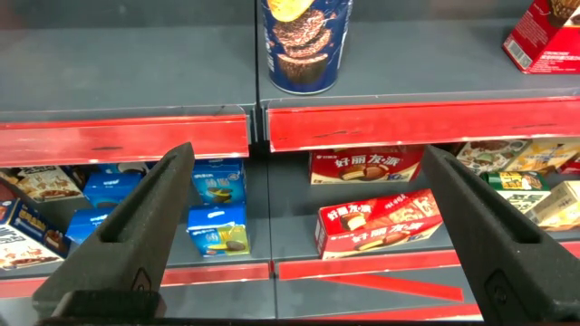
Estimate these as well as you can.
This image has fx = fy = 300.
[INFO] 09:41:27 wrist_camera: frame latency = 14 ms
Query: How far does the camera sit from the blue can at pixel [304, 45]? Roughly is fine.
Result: 9 inches
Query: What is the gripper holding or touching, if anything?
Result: Nothing that can be seen
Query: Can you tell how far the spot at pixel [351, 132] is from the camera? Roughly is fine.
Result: 11 inches
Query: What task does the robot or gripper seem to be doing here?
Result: It seems to be reaching toward store shelves to pick up or arrange packaged snacks.
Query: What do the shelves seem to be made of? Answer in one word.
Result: Metal
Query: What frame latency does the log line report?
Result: 14 ms
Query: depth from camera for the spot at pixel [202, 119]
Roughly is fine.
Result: 10 inches
